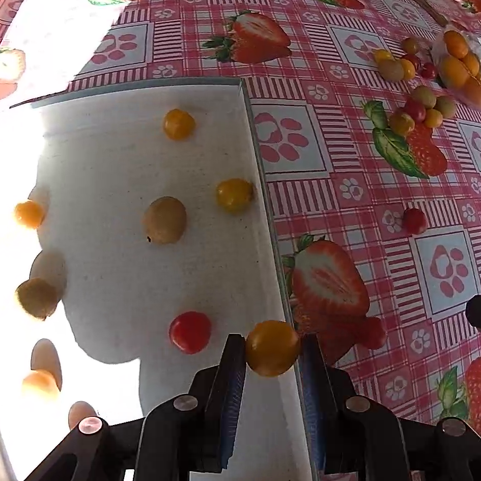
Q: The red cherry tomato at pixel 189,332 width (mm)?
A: 22 millimetres
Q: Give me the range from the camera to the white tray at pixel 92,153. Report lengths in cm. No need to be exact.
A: 18 centimetres
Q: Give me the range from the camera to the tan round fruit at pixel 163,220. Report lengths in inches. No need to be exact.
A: 6 inches
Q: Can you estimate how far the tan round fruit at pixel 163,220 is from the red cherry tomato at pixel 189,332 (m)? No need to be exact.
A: 0.06 metres
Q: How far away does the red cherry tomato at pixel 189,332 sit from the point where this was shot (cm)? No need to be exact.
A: 16 centimetres
